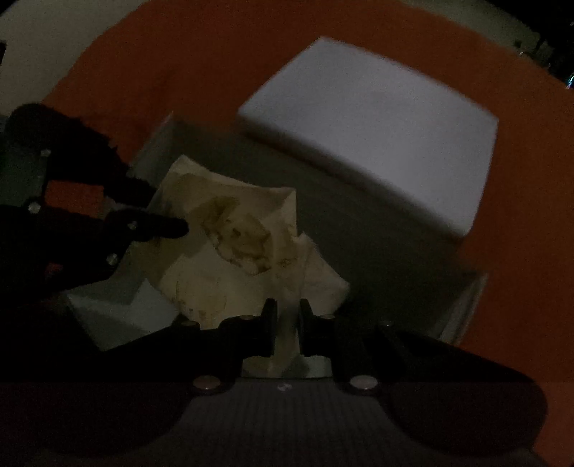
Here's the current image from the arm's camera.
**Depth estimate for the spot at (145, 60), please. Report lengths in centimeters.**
49.9 centimeters

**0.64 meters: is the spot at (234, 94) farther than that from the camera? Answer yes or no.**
no

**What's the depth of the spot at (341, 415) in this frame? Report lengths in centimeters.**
4.8 centimeters

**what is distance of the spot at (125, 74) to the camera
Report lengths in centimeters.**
49.3 centimeters

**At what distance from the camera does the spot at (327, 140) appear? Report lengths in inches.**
11.5 inches

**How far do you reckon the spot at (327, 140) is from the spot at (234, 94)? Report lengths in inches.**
9.1 inches

